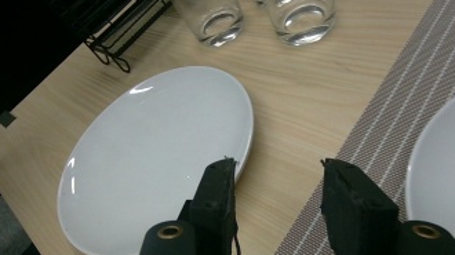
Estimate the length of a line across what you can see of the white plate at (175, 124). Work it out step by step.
Physical size ≈ 20.1 cm
Edges: (62, 229), (242, 85)
Apparent size = √((242 - 62)² + (229 - 85)²) = 231 px
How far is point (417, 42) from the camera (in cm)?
25.7
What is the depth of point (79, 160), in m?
0.305
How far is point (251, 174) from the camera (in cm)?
24.5
